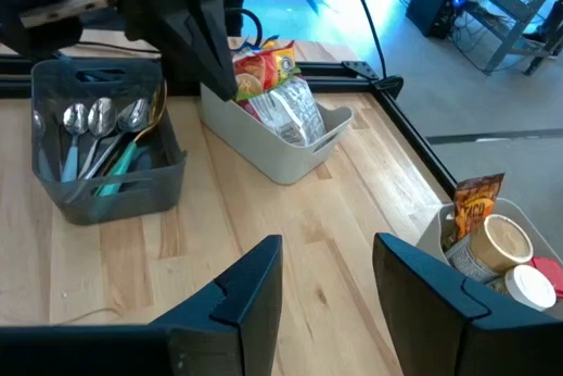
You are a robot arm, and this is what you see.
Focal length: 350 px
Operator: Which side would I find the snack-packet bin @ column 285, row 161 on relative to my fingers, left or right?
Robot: It's left for the snack-packet bin @ column 285, row 161.
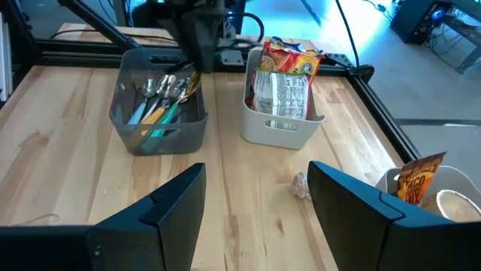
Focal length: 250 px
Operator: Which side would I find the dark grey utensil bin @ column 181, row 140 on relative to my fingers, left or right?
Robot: It's left for the dark grey utensil bin @ column 181, row 140.
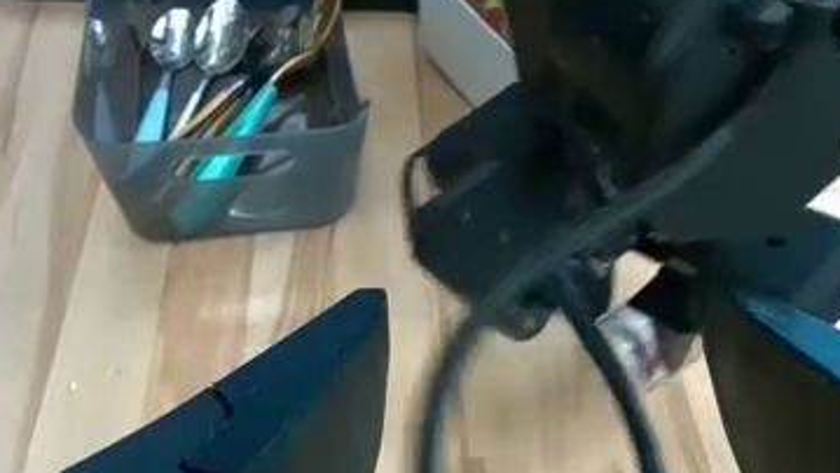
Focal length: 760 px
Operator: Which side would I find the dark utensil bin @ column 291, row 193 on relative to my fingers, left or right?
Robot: It's left for the dark utensil bin @ column 291, row 193.
